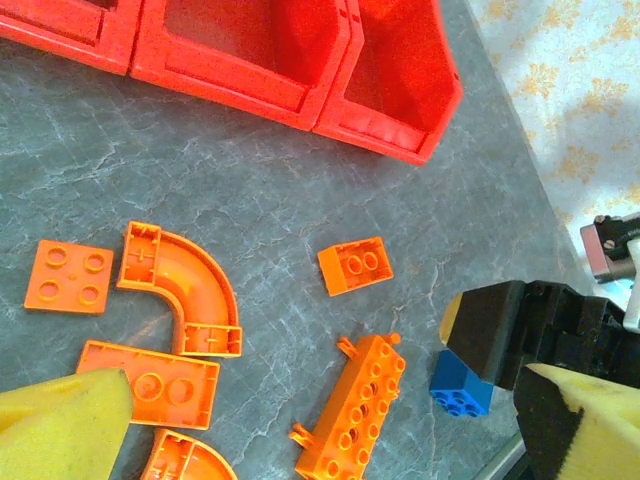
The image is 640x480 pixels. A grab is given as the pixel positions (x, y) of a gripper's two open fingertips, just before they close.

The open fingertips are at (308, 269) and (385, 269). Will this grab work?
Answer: Yes

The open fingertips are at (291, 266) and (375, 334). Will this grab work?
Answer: No

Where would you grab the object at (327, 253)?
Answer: [[338, 233], [360, 304]]

